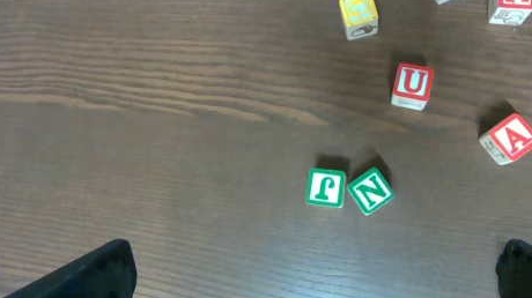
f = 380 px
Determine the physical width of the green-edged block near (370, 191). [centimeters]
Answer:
Looks like 2.8 centimeters.
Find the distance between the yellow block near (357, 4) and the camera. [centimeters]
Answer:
34.4 centimeters or so.
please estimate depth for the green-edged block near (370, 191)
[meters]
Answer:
Approximately 0.308 meters.
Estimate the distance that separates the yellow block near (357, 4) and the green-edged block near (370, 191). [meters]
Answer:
approx 0.169 meters
